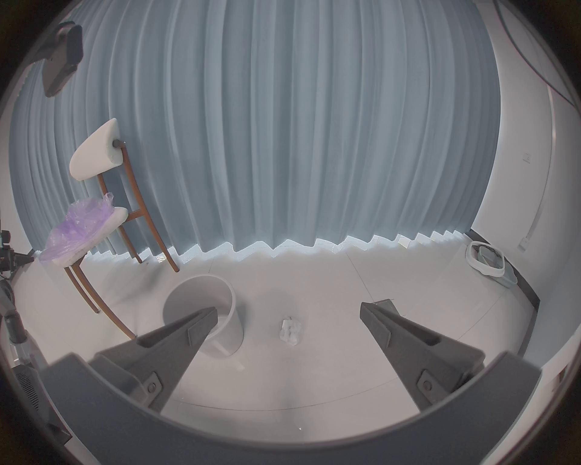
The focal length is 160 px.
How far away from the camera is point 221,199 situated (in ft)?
2.521

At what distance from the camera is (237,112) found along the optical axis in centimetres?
54.5

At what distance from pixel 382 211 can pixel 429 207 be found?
0.392 m

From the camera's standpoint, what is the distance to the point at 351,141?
0.643m

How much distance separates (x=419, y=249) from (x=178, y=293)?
1.386m

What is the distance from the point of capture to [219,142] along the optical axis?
557mm

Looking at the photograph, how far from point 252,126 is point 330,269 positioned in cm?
80.6

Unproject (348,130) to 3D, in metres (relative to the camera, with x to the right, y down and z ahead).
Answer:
(0.272, -0.472, 0.619)

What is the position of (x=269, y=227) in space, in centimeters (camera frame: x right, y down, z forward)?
(-11.3, -3.4, 85.2)

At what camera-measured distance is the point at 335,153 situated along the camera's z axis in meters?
0.683

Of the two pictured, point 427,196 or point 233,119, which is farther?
point 427,196

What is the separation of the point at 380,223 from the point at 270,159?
0.759 meters

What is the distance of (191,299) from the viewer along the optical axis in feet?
1.495

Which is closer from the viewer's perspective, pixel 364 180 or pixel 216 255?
pixel 364 180

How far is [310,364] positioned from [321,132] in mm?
891

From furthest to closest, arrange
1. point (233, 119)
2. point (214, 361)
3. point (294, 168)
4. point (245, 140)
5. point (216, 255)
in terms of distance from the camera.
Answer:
point (216, 255) > point (294, 168) > point (245, 140) > point (233, 119) > point (214, 361)

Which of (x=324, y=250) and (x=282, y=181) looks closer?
(x=282, y=181)

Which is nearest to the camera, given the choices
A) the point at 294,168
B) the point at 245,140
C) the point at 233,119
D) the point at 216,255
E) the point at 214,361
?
the point at 214,361

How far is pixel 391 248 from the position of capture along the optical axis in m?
0.947

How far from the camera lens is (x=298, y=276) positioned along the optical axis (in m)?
0.772

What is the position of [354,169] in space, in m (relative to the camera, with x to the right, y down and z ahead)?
(0.316, -0.310, 0.705)

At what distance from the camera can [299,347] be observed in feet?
1.592

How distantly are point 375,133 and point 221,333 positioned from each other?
3.264 ft
